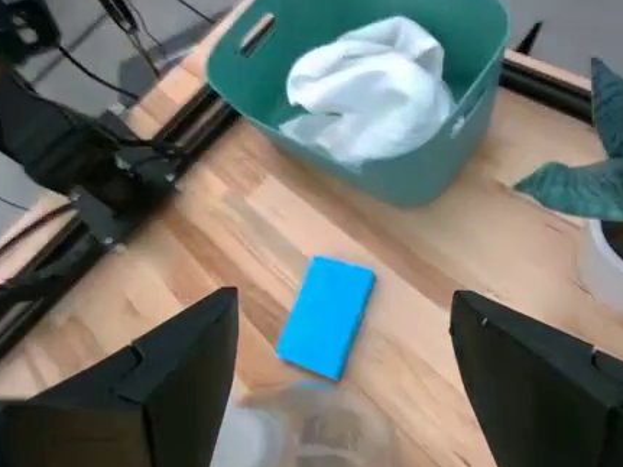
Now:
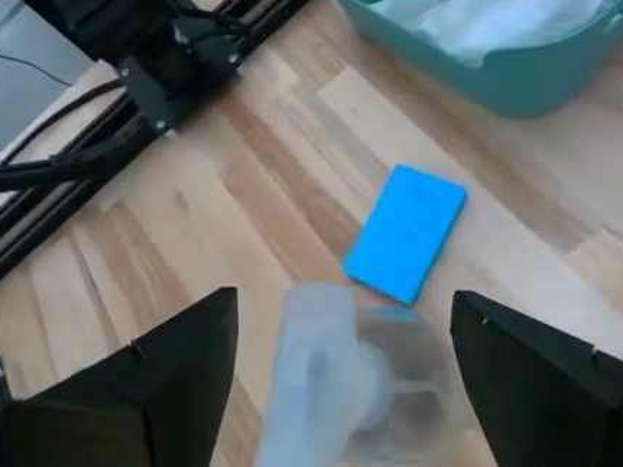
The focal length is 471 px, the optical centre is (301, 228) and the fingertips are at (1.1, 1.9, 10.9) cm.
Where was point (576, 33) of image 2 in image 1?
[427, 140]
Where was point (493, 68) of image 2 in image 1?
[376, 172]
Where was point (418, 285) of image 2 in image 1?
[342, 360]
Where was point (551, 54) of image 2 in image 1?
[410, 159]
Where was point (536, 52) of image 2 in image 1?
[402, 158]
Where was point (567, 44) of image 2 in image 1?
[423, 149]
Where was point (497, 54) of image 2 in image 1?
[370, 163]
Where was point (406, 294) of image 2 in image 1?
[332, 369]
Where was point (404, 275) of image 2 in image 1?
[328, 352]
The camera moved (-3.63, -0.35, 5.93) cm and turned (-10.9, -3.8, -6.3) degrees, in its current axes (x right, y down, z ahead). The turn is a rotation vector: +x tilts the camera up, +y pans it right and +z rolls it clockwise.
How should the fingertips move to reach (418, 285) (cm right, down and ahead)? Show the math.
In image 1: (342, 360)
Lens distortion: small
With the camera's turn undone = (342, 360) rotated by (10.9, 3.8, 6.3) degrees = (362, 273)
Disparity in x = 362 - 418 = -56 px
Pixels from centre = 362 - 301 = 61 px
Depth = (focal length * move right - pixels from centre * move ahead) / disparity = (471 * (-3.63) - 61 * 5.93) / (-56) = (-1709.73 - 361.73) / (-56) = -2071.46 / (-56) = 37.0 cm
Right of the camera = (x - centre x) * depth / focal length = (418 - 301) * 37.0 / 471 = 9.2 cm
Down from the camera = (y - centre y) * depth / focal length = (285 - 228) * 37.0 / 471 = 4.5 cm
Offset = (right, down, depth) - fingertips = (9.2, 4.5, 37.0) - (1.1, 1.9, 10.9) = (8.1, 2.6, 26.1) cm
Would closing now pinch that exact spot? no
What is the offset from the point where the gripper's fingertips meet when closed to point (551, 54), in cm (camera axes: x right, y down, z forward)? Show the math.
In image 1: (410, 159)
Lens distortion: small
With the camera's turn undone = (410, 159) rotated by (10.9, 3.8, 6.3) degrees = (462, 77)
Disparity in x = 462 - 551 = -89 px
Pixels from centre = 462 - 301 = 161 px
Depth = (focal length * move right - pixels from centre * move ahead) / disparity = (471 * (-3.63) - 161 * 5.93) / (-89) = (-1709.73 - 954.73) / (-89) = -2664.46 / (-89) = 29.9 cm
Right of the camera: about 16.0 cm
Down from the camera: about -11.2 cm
Offset = (right, down, depth) - fingertips = (16.0, -11.2, 29.9) - (1.1, 1.9, 10.9) = (14.9, -13.1, 19.0) cm
Would closing now pinch that exact spot? no
